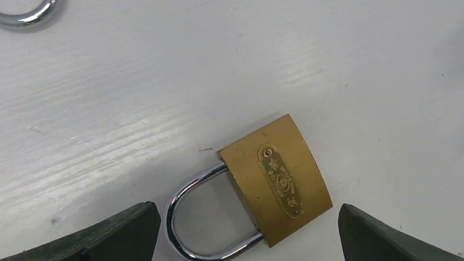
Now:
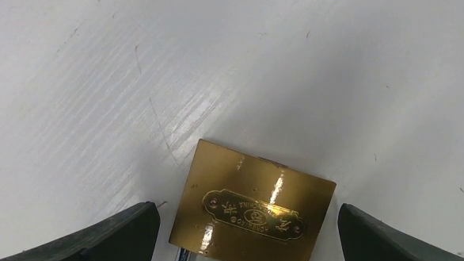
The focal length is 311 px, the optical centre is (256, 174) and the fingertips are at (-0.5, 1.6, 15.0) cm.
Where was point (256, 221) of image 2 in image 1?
[281, 185]
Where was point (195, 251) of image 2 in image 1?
[231, 171]
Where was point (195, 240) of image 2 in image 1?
[237, 164]
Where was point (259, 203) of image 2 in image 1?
[291, 176]
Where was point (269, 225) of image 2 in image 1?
[285, 194]
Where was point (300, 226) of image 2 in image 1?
[299, 211]
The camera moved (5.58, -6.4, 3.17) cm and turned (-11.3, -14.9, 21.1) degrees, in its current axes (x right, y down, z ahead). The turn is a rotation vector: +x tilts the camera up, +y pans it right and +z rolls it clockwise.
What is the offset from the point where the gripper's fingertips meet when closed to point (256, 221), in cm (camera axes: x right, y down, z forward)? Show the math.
Match in image 1: (281, 185)
Lens distortion: small
Corrected for the turn = (281, 185) rotated by (11.3, 14.9, -21.1) degrees = (356, 97)
Parallax in y = 97 − 221 = -124 px
Pixels from centre = 97 − 174 = -77 px
Depth = (focal length × move down − pixels from centre × move ahead) ÷ parallax = (311 × (-6.4) − (-77) × 3.17) ÷ (-124) = (-1990.4 − (-244.09)) ÷ (-124) = -1746.31 ÷ (-124) = 14.1 cm
Right of the camera = (x − centre x) × depth ÷ focal length = (256 − 256) × 14.1 ÷ 311 = 0.0 cm
Down from the camera = (y − centre y) × depth ÷ focal length = (221 − 174) × 14.1 ÷ 311 = 2.1 cm
Offset = (right, down, depth) − fingertips = (0.0, 2.1, 14.1) − (-0.5, 1.6, 15.0) = (0.5, 0.5, -0.9) cm
Between the fingers? yes
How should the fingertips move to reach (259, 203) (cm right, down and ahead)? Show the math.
Match in image 1: (291, 176)
Lens distortion: small
Corrected for the turn = (291, 176) rotated by (11.3, 14.9, -21.1) degrees = (364, 83)
Parallax in y = 83 − 203 = -120 px
Pixels from centre = 83 − 174 = -91 px
Depth = (focal length × move down − pixels from centre × move ahead) ÷ parallax = (311 × (-6.4) − (-91) × 3.17) ÷ (-120) = (-1990.4 − (-288.47)) ÷ (-120) = -1701.93 ÷ (-120) = 14.2 cm
Right of the camera = (x − centre x) × depth ÷ focal length = (259 − 256) × 14.2 ÷ 311 = 0.1 cm
Down from the camera = (y − centre y) × depth ÷ focal length = (203 − 174) × 14.2 ÷ 311 = 1.3 cm
Offset = (right, down, depth) − fingertips = (0.1, 1.3, 14.2) − (-0.5, 1.6, 15.0) = (0.6, -0.3, -0.8) cm
Between the fingers? yes
